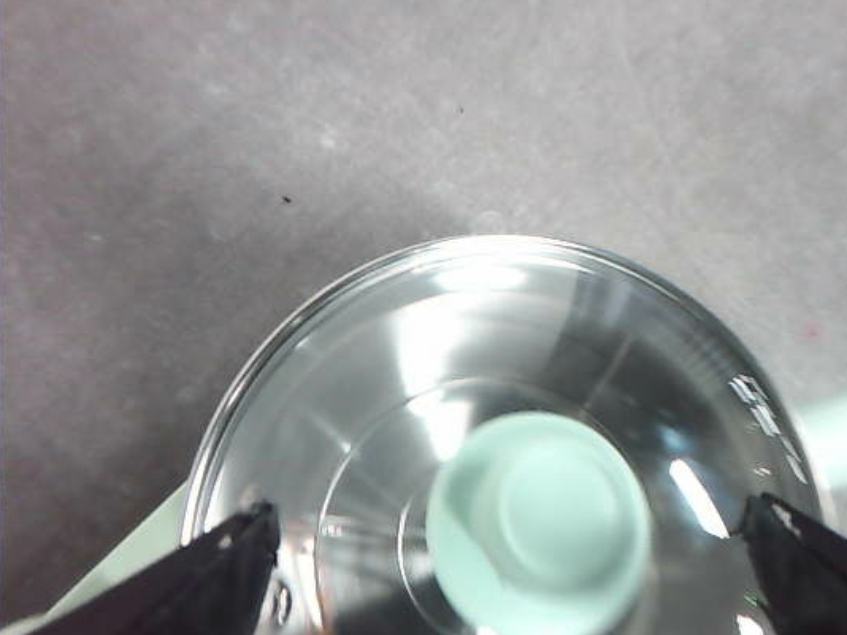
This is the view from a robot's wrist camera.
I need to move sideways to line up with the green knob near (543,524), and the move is 4 millimeters to the right.
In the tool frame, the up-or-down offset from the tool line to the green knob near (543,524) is 8 millimeters down.
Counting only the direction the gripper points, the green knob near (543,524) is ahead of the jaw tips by 10 millimeters.
